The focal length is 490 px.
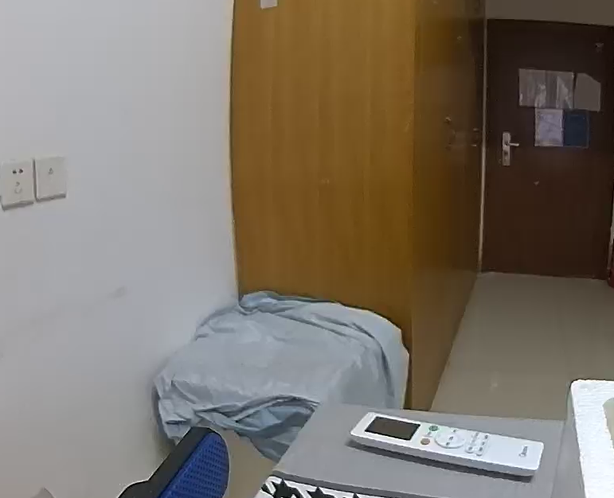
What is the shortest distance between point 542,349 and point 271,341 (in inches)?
63.35

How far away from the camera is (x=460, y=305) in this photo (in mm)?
2630

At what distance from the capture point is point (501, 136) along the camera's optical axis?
346.5 cm

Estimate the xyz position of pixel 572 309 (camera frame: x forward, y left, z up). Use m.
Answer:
(2.748, -1.663, -0.371)

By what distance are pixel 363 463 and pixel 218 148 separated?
1205 millimetres

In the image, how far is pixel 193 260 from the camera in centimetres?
140.0

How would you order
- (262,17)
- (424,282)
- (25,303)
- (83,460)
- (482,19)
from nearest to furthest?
(25,303)
(83,460)
(262,17)
(424,282)
(482,19)

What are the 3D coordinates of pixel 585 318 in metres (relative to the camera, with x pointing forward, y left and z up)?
(2.600, -1.671, -0.414)

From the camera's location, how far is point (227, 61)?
1.470 m

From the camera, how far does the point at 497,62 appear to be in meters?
3.366

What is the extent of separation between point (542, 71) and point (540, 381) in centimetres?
246.8

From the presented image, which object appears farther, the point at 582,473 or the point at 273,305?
the point at 273,305

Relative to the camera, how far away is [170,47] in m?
1.214

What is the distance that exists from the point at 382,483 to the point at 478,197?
122.17 inches

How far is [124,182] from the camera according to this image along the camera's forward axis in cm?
112.7

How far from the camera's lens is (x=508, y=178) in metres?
3.498

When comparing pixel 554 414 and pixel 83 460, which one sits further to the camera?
pixel 554 414

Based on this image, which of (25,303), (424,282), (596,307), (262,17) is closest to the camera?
(25,303)

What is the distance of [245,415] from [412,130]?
2.804 ft

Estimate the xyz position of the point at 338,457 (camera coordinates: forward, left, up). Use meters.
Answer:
(0.456, -0.024, -0.206)

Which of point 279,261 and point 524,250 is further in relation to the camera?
point 524,250

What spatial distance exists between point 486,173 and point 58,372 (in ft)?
10.989

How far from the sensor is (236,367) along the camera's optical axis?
120.7 cm
